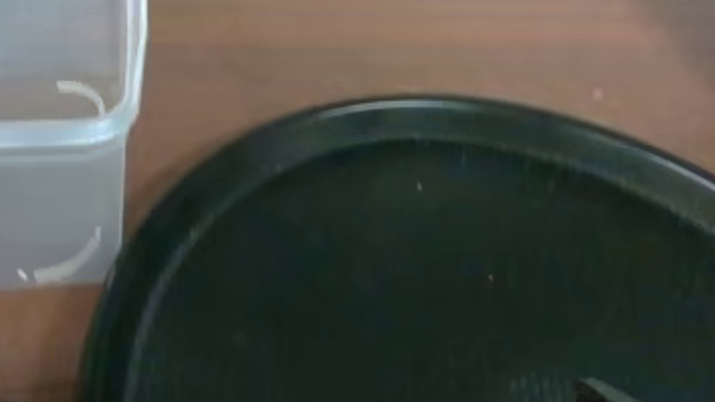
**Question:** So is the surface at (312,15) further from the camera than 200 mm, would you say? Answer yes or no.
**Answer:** Yes

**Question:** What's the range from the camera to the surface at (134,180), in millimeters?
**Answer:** 329 mm

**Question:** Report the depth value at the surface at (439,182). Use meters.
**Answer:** 0.366 m

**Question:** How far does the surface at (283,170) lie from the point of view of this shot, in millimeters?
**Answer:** 346 mm

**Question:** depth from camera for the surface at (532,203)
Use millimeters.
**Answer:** 371 mm

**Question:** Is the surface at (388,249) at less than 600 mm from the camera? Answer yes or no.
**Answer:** Yes

